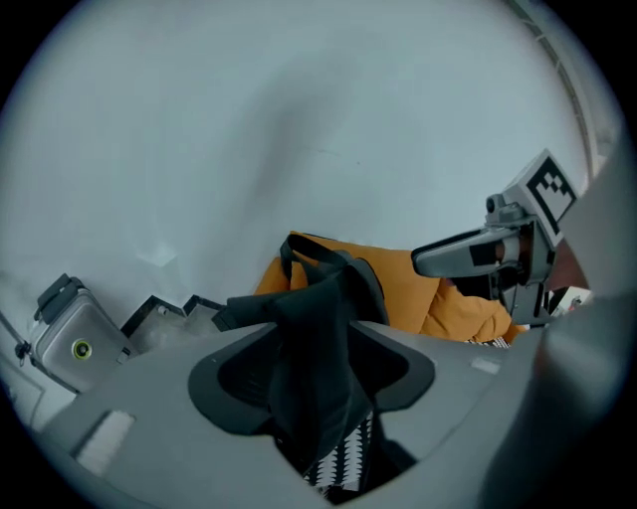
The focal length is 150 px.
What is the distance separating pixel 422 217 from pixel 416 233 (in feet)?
0.222

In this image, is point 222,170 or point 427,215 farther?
point 427,215

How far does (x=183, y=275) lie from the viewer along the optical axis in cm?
67.4

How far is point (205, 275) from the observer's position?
663 mm

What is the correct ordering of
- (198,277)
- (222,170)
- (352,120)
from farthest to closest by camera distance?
(198,277) > (222,170) > (352,120)

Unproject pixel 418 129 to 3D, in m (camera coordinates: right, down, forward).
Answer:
(0.333, -0.414, 0.358)

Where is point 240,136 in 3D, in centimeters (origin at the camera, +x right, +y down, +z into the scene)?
(-25.1, -37.7, 37.7)

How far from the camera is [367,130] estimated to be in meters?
0.377

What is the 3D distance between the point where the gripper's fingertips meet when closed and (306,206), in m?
0.447

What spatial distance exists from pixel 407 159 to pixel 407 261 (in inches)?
13.60

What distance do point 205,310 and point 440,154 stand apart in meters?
1.533

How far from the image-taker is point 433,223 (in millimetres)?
514

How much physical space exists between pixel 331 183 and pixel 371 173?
0.447 ft

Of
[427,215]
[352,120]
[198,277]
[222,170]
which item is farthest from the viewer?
[198,277]

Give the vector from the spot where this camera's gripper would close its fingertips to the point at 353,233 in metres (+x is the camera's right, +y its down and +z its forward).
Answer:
(0.122, -0.129, 0.433)

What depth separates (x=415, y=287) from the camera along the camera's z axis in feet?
1.424

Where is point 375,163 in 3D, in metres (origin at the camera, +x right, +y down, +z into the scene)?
(0.185, -0.293, 0.426)

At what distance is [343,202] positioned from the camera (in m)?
0.491

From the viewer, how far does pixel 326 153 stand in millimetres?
416

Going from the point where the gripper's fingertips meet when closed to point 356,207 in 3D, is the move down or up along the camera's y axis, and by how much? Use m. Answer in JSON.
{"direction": "up", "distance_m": 0.214}

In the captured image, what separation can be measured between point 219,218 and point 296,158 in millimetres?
365

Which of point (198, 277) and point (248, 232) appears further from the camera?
point (198, 277)

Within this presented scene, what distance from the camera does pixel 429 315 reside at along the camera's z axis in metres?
0.488

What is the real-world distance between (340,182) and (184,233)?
696 millimetres

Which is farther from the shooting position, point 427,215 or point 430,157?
point 427,215

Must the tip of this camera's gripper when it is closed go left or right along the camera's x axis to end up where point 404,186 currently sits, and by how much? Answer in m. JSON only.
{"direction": "right", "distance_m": 0.291}

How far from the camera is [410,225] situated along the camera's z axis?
523 mm
